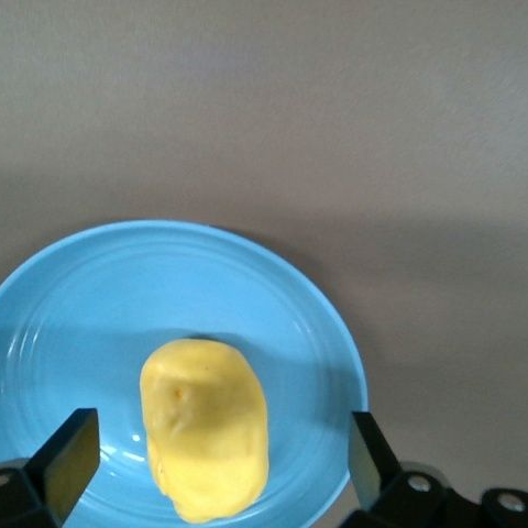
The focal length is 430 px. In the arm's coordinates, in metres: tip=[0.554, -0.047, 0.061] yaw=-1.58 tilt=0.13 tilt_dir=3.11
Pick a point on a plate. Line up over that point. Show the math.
Plate: at (66, 334)
Going straight down, the gripper lands at: (232, 368)
Gap right in the image ≈ -0.086 m
Gap up in the image ≈ 0.010 m
Image right, in the arm's axes = (cos(yaw), sin(yaw)) = (cos(-1.58), sin(-1.58)) = (-0.009, -1.000)
Image up, in the arm's axes = (-sin(yaw), cos(yaw)) = (1.000, -0.009)
Move = gap right * image right + gap up * image up = -0.086 * (-0.009, -1.000) + 0.010 * (1.000, -0.009) = (0.011, 0.086) m
Goal = tip + move = (0.554, -0.047) + (0.011, 0.086) = (0.565, 0.039) m
Distance to move = sqrt(0.011^2 + 0.086^2) = 0.087 m
Lined up before the move (within 0.02 m)? 0.087 >= 0.02, so no
